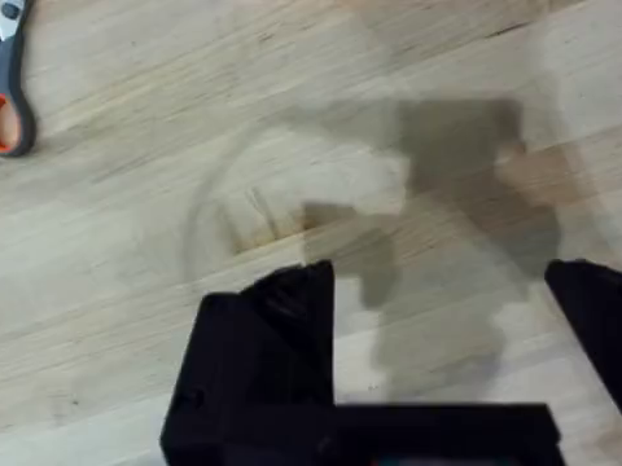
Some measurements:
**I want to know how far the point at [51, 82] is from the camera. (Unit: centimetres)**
38.0 centimetres

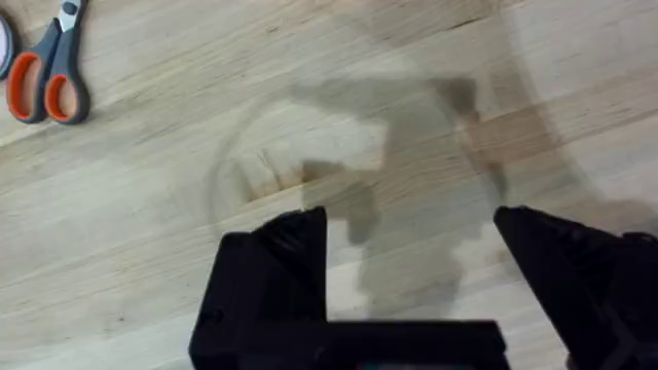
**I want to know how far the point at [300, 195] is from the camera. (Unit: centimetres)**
37.2 centimetres

